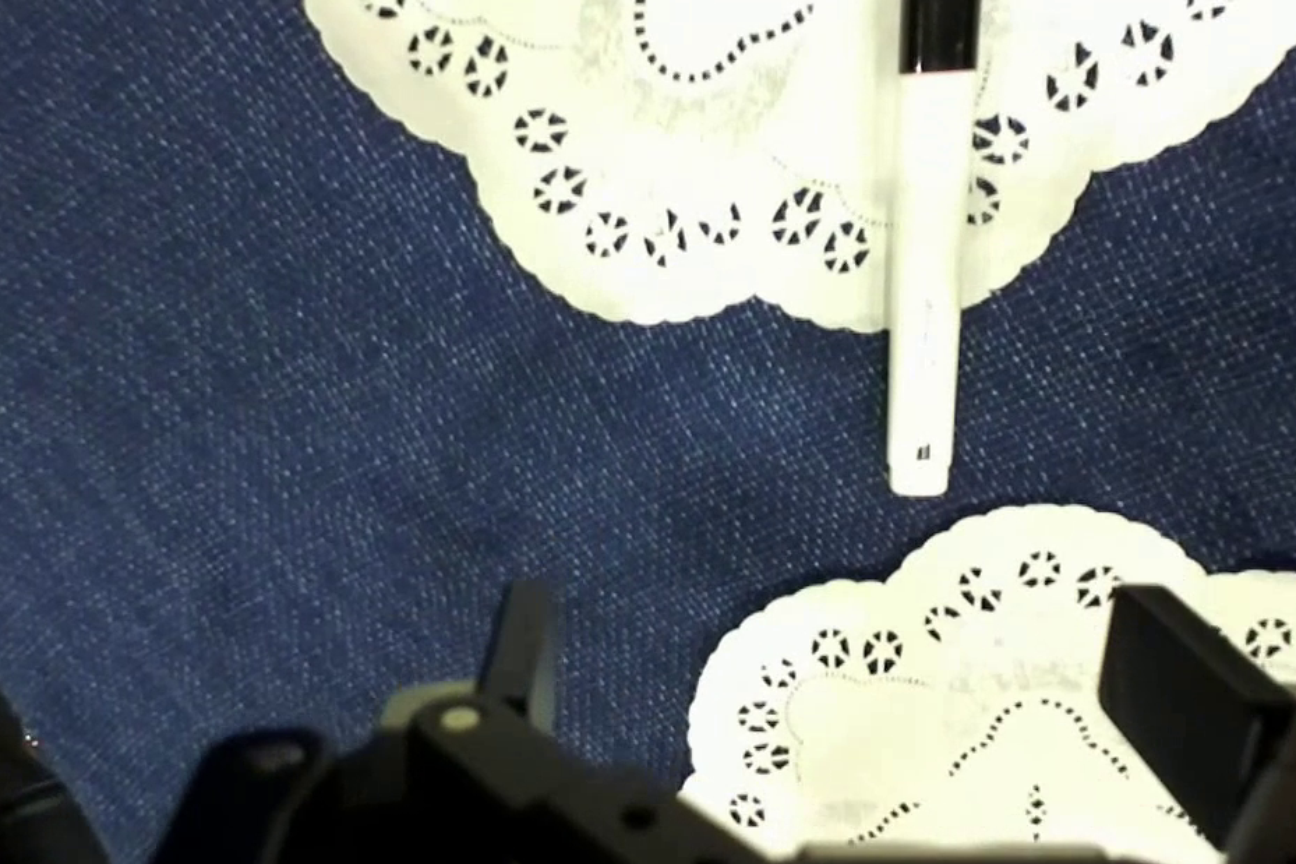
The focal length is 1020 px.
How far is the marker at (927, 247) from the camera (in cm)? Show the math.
Physical size ≈ 1.7 cm
Endpoints: (889, 245), (958, 249)
Apparent size = sqrt((958 - 889)^2 + (249 - 245)^2) = 69 px
Distance from the camera = focal length * physical size / apparent size = 1020 * 1.7 / 69 = 25.1 cm
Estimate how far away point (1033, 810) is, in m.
0.311
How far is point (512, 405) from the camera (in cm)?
29.3
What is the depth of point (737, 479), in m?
0.291
